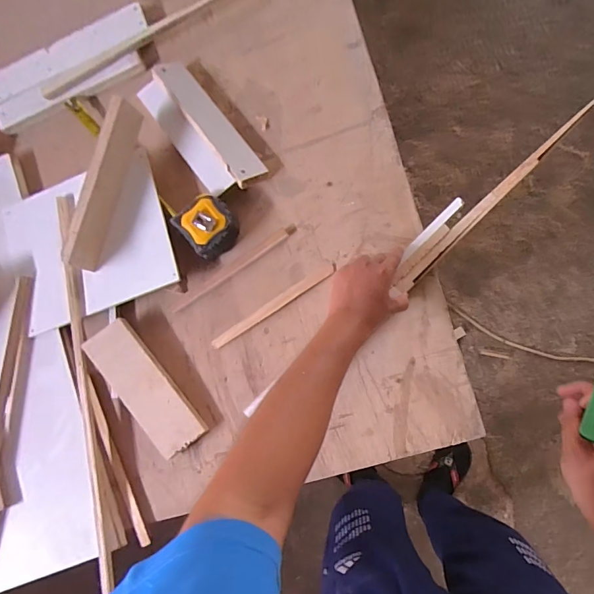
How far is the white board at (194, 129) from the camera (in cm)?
62.8
